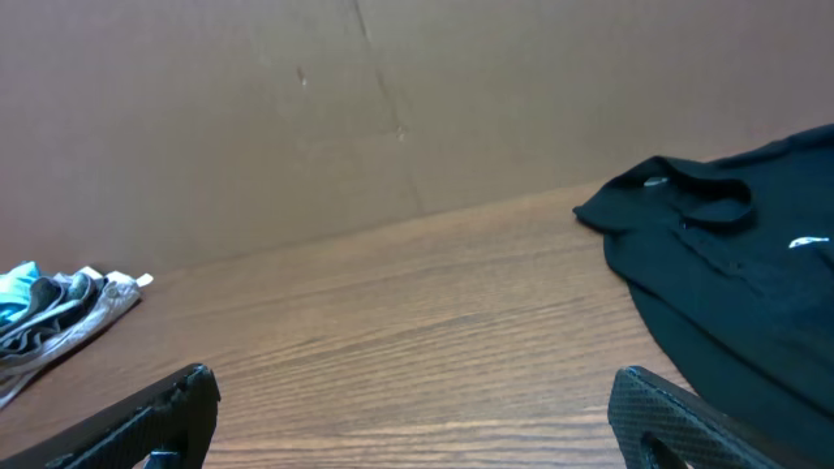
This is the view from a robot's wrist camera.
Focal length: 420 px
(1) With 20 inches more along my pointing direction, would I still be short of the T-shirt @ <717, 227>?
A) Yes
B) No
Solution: B)
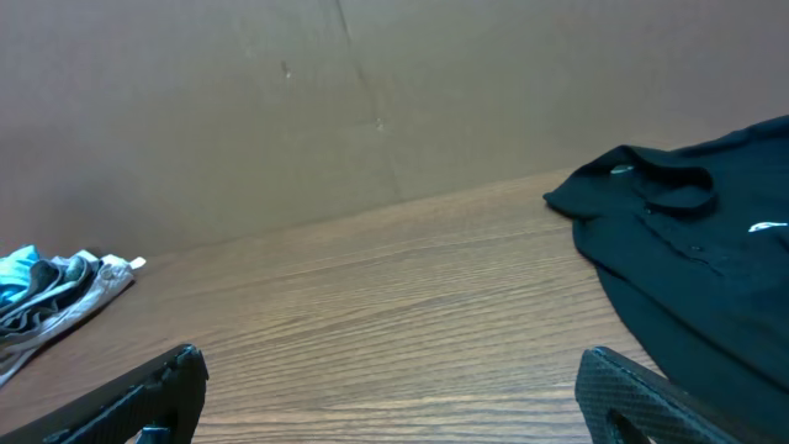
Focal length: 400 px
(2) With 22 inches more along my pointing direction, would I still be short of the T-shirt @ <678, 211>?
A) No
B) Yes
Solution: A)
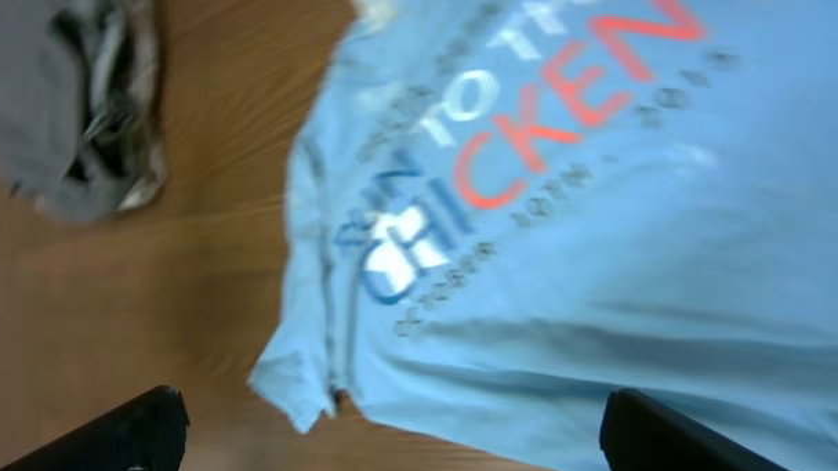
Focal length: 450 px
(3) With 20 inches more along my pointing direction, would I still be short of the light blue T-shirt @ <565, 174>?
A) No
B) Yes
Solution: A)
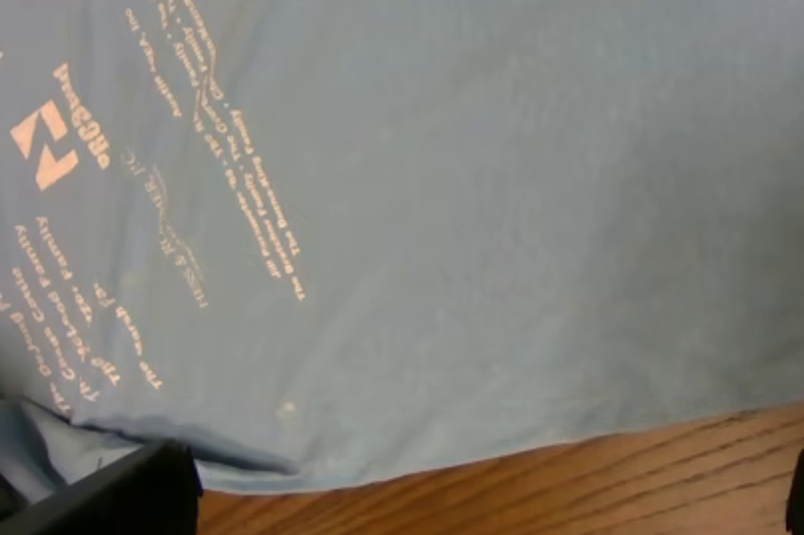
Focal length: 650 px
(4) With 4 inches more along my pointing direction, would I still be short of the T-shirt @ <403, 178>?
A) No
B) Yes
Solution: B)
